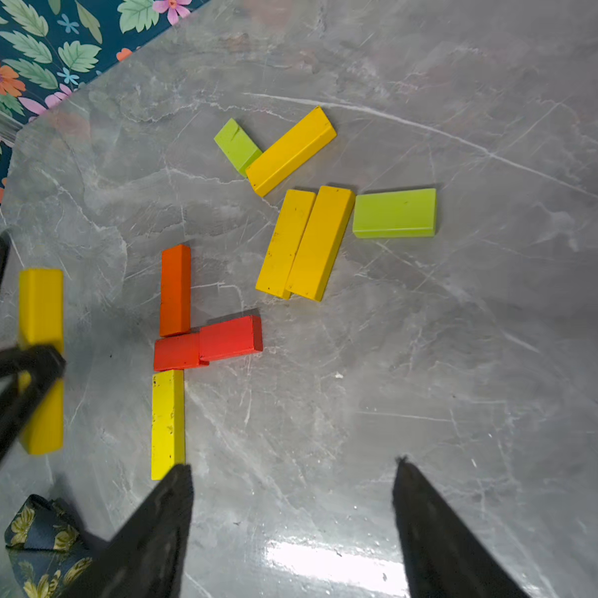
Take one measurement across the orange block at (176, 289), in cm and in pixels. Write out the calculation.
Real span ~ 8.9 cm
Opposite edges: (175, 335), (177, 245)
Apparent span = sqrt((177 - 175)**2 + (335 - 245)**2) = 90 px
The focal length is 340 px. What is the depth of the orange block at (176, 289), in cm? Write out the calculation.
Depth = focal length * real span / apparent span = 340 * 8.9 / 90 = 33.6 cm
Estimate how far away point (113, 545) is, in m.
0.071
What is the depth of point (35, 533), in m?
0.336
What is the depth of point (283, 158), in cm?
31.4
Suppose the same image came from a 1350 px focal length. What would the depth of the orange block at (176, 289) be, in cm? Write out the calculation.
Depth = focal length * real span / apparent span = 1350 * 8.9 / 90 = 133.5 cm
